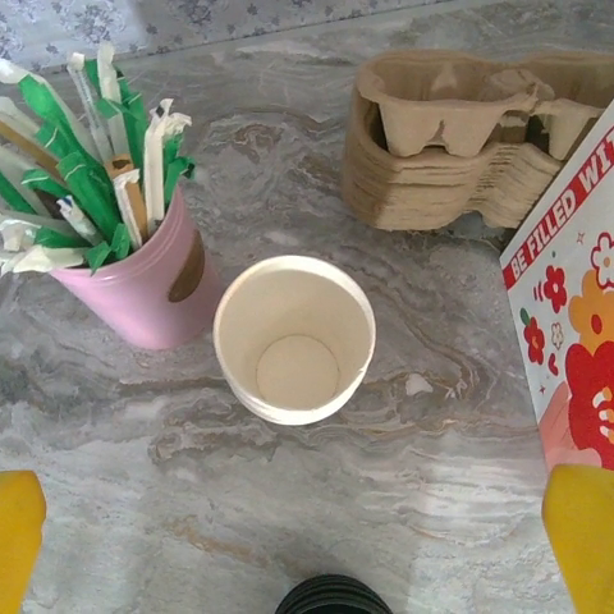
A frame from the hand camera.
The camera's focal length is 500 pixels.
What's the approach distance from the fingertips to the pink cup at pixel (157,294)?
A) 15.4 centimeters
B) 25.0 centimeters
B) 25.0 centimeters
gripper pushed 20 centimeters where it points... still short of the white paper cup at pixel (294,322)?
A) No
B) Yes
B) Yes
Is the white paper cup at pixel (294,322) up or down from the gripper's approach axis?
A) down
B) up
A) down
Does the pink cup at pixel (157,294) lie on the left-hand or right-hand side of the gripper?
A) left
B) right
A) left
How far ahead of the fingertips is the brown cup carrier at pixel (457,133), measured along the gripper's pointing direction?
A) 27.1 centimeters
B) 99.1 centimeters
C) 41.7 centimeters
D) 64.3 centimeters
A) 27.1 centimeters
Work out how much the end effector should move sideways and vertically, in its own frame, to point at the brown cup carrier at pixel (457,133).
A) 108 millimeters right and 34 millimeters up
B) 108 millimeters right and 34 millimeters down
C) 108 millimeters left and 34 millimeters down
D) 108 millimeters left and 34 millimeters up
A) 108 millimeters right and 34 millimeters up
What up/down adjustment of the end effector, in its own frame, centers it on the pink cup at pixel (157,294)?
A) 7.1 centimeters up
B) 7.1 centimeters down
B) 7.1 centimeters down
